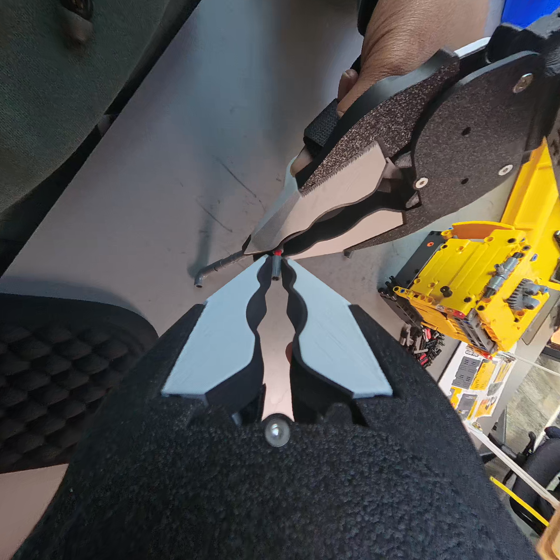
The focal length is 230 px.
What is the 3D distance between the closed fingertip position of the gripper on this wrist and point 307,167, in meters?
0.06

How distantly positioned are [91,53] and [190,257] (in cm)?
12.5

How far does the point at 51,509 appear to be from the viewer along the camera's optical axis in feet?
0.14

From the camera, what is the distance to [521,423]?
90.46 inches

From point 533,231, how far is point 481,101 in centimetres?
30.7

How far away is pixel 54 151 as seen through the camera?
129 millimetres

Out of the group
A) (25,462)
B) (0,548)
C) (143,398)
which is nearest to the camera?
(143,398)

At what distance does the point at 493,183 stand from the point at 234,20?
0.21 meters

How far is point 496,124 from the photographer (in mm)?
99

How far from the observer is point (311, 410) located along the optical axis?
0.827 feet

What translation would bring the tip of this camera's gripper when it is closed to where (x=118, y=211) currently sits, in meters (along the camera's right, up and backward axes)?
(-0.118, 0.035, -0.019)

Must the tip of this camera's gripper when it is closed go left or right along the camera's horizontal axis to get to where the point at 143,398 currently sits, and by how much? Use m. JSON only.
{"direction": "left", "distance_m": 0.036}

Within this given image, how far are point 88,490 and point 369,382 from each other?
0.07m

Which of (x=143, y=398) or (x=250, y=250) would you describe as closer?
(x=143, y=398)

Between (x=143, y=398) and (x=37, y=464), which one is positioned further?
(x=37, y=464)

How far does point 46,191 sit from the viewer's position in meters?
0.15

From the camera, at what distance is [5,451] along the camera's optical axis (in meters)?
0.16

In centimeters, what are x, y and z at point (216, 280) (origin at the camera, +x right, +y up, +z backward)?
(-5.6, 0.0, -20.9)

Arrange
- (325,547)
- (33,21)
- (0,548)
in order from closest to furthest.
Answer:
(325,547) < (33,21) < (0,548)

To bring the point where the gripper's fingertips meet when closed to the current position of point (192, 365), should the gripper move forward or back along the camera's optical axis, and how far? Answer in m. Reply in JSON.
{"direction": "back", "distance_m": 0.082}

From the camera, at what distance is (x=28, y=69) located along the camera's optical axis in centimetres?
10.2

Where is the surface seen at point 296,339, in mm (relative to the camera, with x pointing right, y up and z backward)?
(6, -20, -80)

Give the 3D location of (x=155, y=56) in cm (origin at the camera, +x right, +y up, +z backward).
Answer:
(-8.5, 15.3, -16.1)

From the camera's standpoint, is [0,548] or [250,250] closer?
[250,250]

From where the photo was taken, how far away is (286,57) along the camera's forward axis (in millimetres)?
190

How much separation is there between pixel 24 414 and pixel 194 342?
17.9 centimetres

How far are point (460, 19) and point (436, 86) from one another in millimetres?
51
